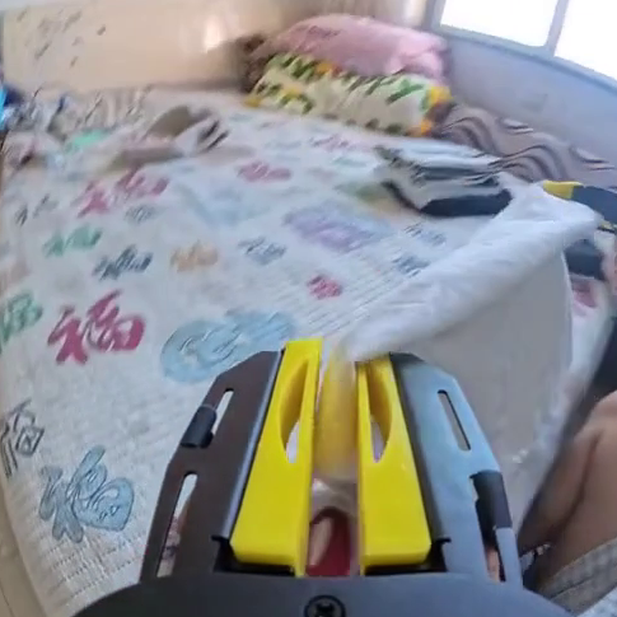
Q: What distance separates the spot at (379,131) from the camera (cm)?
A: 134.8 cm
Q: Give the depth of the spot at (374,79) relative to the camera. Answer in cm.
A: 138.1 cm
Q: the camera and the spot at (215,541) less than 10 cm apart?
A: Yes
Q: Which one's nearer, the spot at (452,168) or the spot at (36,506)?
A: The spot at (36,506)
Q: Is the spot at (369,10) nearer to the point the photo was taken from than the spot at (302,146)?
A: No
